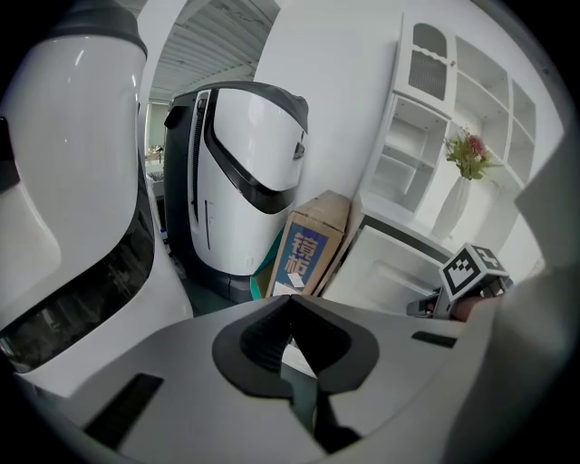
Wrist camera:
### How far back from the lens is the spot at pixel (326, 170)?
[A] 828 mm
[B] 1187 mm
A

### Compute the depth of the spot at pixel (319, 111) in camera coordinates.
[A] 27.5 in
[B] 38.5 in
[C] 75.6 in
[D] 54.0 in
A

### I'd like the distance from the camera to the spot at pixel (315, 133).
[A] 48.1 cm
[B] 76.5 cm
B

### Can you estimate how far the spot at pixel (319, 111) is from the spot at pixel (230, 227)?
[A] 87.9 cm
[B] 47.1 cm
A

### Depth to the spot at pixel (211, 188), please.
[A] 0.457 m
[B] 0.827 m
A

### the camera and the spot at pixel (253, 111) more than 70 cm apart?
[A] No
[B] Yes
A

